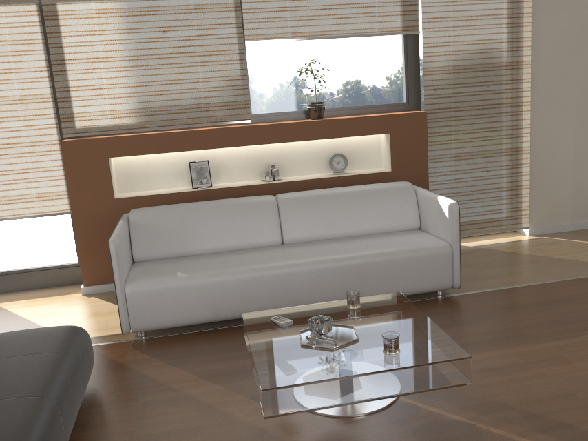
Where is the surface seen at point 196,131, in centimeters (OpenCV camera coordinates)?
(-75, -69, 477)

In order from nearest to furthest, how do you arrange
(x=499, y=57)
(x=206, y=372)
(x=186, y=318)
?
(x=206, y=372) → (x=186, y=318) → (x=499, y=57)

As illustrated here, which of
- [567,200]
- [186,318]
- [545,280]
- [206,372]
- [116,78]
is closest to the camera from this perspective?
[206,372]

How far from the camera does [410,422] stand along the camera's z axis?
8.66 feet

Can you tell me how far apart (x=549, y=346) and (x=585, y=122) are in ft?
9.65

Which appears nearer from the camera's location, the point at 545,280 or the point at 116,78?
the point at 545,280

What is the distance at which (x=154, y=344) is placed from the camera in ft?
12.3

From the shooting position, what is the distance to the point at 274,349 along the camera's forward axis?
2791mm

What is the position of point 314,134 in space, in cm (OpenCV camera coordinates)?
(16, -70, 493)

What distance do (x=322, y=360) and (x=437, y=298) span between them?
1711 millimetres

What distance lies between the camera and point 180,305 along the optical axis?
379 centimetres

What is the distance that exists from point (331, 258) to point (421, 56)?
7.67 feet

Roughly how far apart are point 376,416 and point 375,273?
4.49ft

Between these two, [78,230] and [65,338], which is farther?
[78,230]

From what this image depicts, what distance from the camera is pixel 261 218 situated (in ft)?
14.4

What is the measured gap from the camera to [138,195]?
191 inches

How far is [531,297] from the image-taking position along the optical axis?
4.01 m

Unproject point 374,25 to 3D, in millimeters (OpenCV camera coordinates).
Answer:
(647, -1572, 4930)

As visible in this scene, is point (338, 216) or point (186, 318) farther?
point (338, 216)

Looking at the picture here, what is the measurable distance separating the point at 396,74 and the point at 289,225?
1835 mm

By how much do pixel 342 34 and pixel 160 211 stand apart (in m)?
2.03

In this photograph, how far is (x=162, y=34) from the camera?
467 centimetres

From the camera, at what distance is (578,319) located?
141 inches
